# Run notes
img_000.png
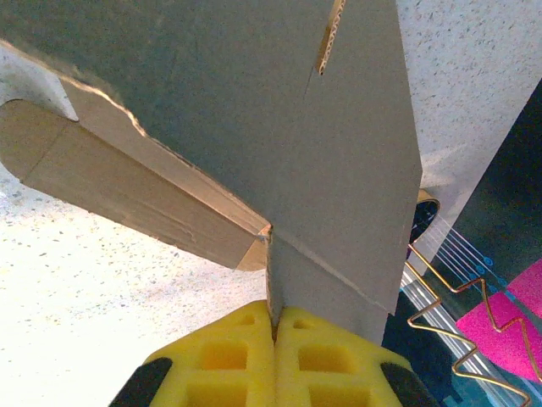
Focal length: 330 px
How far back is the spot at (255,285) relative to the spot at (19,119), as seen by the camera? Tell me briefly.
That's about 251 mm.

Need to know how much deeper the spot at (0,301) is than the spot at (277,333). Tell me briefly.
My estimate is 152 mm.

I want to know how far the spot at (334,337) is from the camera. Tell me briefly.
It's roughly 71 mm from the lens.

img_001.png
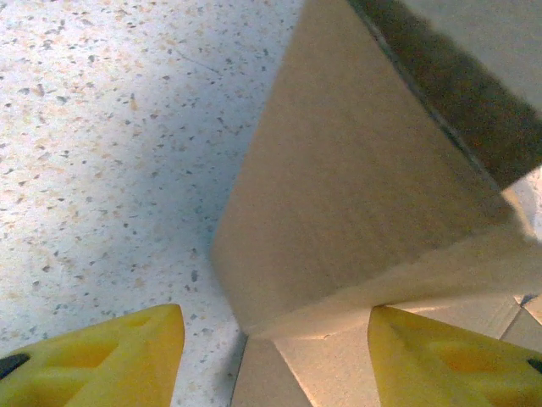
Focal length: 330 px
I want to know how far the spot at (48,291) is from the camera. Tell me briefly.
Somewhere near 141 mm.

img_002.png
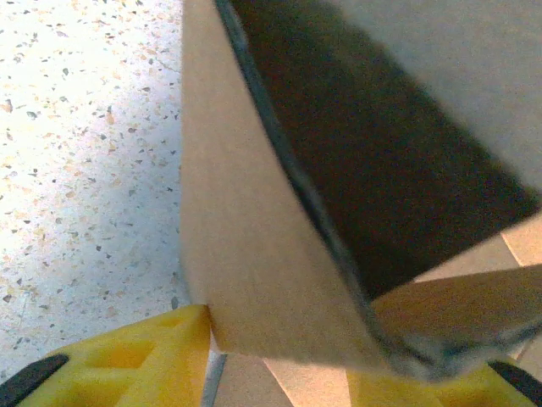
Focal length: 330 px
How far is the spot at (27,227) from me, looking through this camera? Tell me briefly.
Maybe 136 mm.

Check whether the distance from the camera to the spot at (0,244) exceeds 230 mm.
No

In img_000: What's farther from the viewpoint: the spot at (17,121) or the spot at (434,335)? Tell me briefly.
The farther one is the spot at (434,335).

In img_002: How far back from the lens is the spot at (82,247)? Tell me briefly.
Approximately 142 mm.

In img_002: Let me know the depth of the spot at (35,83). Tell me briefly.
Roughly 148 mm.

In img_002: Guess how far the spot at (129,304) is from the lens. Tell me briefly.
It's roughly 144 mm from the lens.

